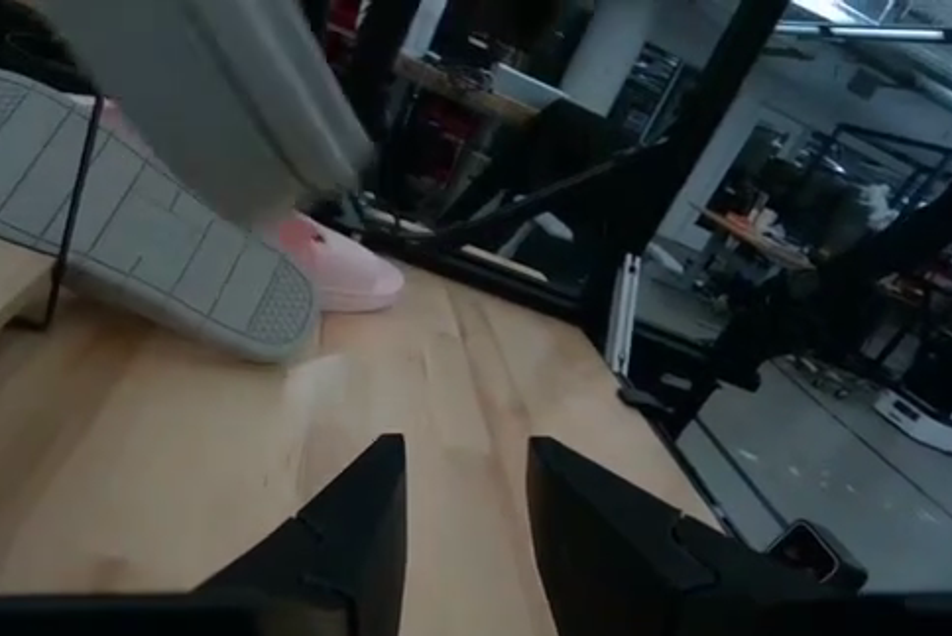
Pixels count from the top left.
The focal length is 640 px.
[request] Measure the gap from the fingertips to the grey slide seen at 166,262.
[reply] The gap between the jaw tips and the grey slide seen at 166,262 is about 342 millimetres.
